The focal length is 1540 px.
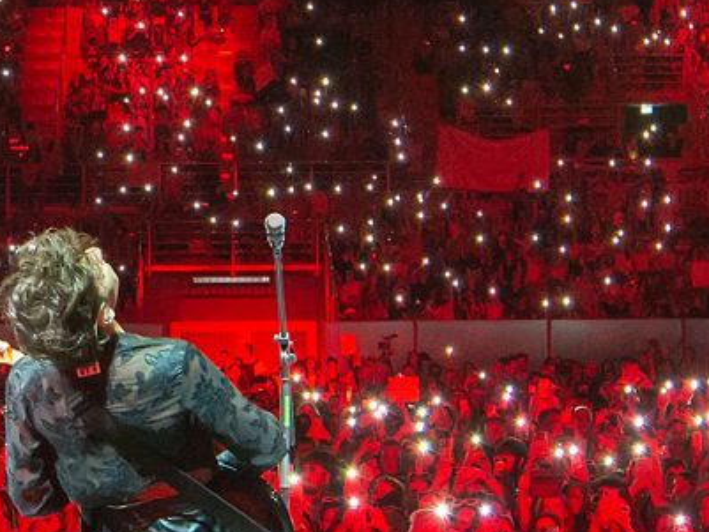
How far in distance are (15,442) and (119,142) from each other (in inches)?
412

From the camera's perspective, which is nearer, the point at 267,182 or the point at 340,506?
the point at 340,506

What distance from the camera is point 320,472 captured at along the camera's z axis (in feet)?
27.4

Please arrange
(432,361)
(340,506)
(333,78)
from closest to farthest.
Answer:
(340,506), (432,361), (333,78)

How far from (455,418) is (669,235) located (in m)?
3.72

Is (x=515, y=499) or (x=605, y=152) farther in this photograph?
(x=605, y=152)

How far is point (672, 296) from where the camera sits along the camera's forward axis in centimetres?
1283

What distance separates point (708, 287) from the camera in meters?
12.9

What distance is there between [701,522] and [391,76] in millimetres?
7487

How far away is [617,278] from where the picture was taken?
12.9 metres

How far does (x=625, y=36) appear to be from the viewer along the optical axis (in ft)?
47.4

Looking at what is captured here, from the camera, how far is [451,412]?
1033cm

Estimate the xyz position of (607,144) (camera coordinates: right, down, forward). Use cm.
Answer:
(226, -109, 1398)

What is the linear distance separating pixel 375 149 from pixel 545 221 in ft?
5.49

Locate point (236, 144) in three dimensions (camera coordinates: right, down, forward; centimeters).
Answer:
(-105, -107, 1356)

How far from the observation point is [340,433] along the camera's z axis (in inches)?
391

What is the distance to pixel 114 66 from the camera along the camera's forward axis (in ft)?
45.7

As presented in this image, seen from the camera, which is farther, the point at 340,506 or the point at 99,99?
the point at 99,99

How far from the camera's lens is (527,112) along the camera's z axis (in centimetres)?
1410

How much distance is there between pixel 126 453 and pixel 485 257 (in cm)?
1002

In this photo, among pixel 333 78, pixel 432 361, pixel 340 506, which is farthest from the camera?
pixel 333 78

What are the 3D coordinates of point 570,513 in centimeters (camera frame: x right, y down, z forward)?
(108, 125, 778)

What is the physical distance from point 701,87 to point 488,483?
6.58m
